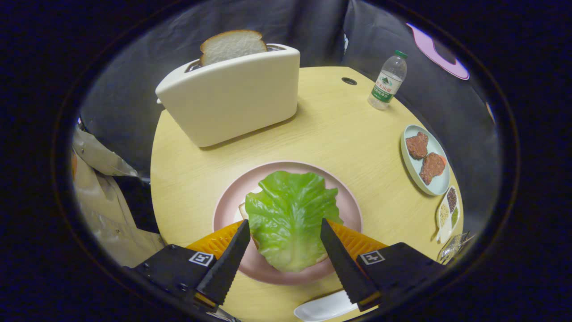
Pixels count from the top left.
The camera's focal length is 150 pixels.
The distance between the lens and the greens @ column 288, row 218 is 13.7cm.
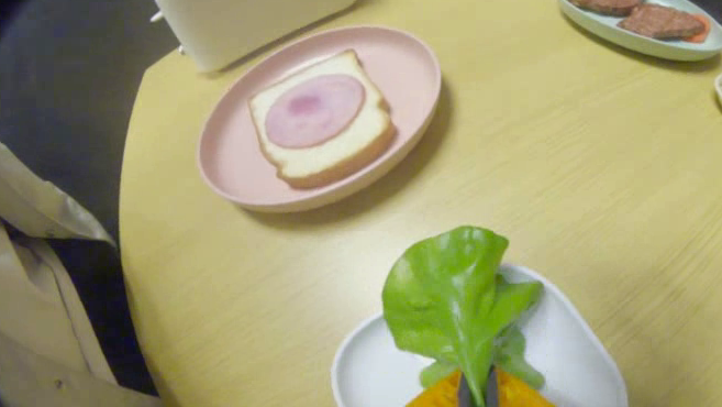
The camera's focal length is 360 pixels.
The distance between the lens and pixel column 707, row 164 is 17.5cm.
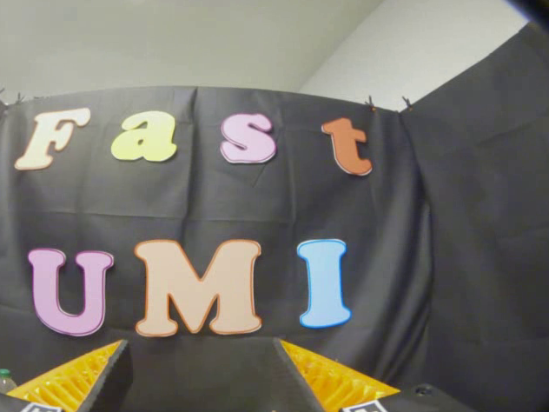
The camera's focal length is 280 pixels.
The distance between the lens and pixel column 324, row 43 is 176.1cm.
